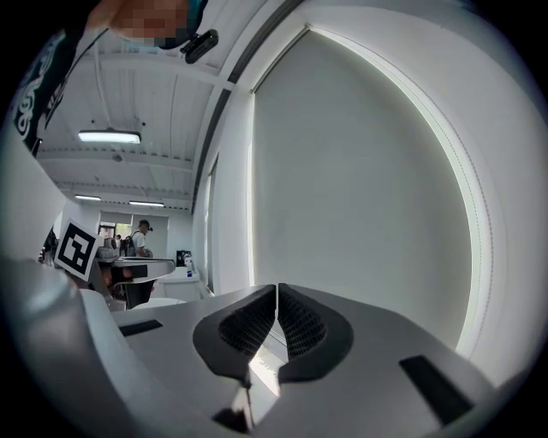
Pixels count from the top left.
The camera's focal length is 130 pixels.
Prompt: Camera-to-pixel 298,242 range? Report lengths in cm. Round it. Leave out the unit.
Response: 46

Prompt: Camera-to-pixel 177,186 range? Report lengths in cm. Round it. Leave out the unit.
Response: 361

Prompt: Camera-to-pixel 305,259 range? Report lengths in cm. Round it. Leave out the unit.
Response: 42

Prompt: Camera-to-pixel 265,242 range? Report lengths in cm. Round it. Leave out the unit.
Response: 62

